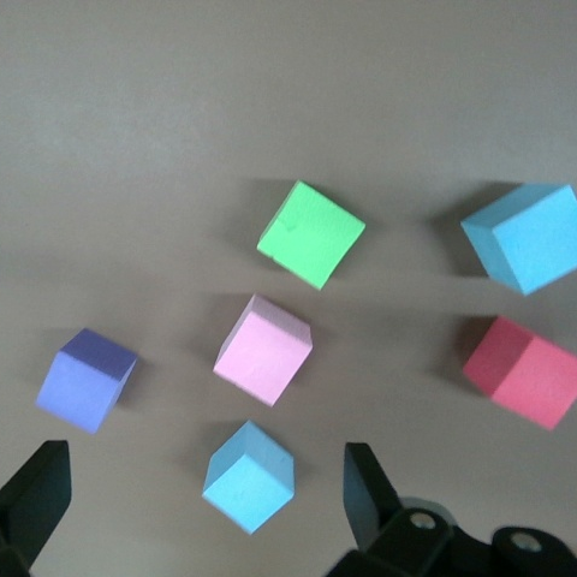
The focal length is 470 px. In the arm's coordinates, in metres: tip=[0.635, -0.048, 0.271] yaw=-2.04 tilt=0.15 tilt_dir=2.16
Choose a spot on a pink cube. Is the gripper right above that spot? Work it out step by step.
Pink cube: pixel (268, 345)
Where the gripper would land: (246, 295)
Error right in the image ≈ 0.020 m
Error up in the image ≈ -0.029 m
Image right, in the arm's axes = (cos(yaw), sin(yaw)) = (cos(-2.04), sin(-2.04)) = (-0.452, -0.892)
Image up, in the arm's axes = (-sin(yaw), cos(yaw)) = (0.892, -0.452)
Move = error right * image right + error up * image up = 0.020 * (-0.452, -0.892) + (-0.029) * (0.892, -0.452) = (-0.035, -0.005) m
Target = tip + move = (0.635, -0.048) + (-0.035, -0.005) = (0.600, -0.053) m
Length of the move = sqrt((-0.035)^2 + (-0.005)^2) = 0.035 m
Lined up (within 0.02 m)? 0.035 >= 0.02, so no
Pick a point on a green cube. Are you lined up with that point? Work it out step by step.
Green cube: pixel (310, 233)
Where the gripper would land: (246, 295)
Error right in the image ≈ 0.053 m
Error up in the image ≈ 0.062 m
Image right, in the arm's axes = (cos(yaw), sin(yaw)) = (cos(-2.04), sin(-2.04)) = (-0.452, -0.892)
Image up, in the arm's axes = (-sin(yaw), cos(yaw)) = (0.892, -0.452)
Move = error right * image right + error up * image up = 0.053 * (-0.452, -0.892) + 0.062 * (0.892, -0.452) = (0.031, -0.075) m
Target = tip + move = (0.635, -0.048) + (0.031, -0.075) = (0.666, -0.123) m
Length of the move = sqrt(0.031^2 + (-0.075)^2) = 0.081 m
Lined up (within 0.02 m)? 0.081 >= 0.02, so no
